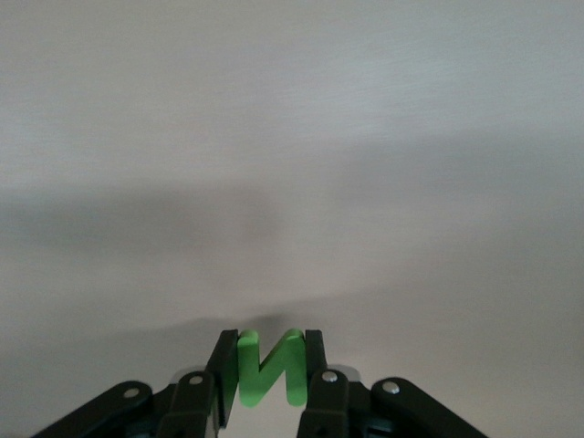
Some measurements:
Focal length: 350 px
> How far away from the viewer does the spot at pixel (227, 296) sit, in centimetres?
It's roughly 18.4 cm from the lens.
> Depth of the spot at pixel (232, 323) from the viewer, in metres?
Looks like 0.187 m.
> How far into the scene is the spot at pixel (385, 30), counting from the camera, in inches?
That's 6.7 in.
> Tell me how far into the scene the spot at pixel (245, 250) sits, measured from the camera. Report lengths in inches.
I'd estimate 7.1 in.
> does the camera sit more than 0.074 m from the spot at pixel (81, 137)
yes
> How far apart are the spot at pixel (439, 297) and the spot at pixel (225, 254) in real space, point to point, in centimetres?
Looks like 12.3 cm.
